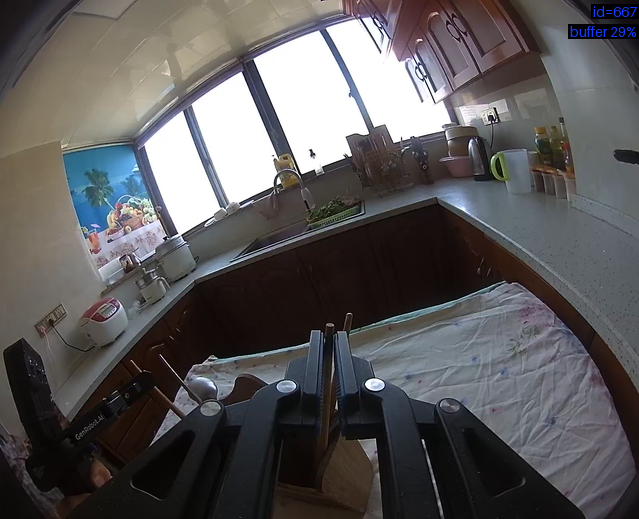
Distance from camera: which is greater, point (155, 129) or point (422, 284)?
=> point (155, 129)
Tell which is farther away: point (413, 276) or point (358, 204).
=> point (358, 204)
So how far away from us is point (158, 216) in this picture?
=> around 6.3 ft
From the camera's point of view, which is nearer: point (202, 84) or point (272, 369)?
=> point (272, 369)
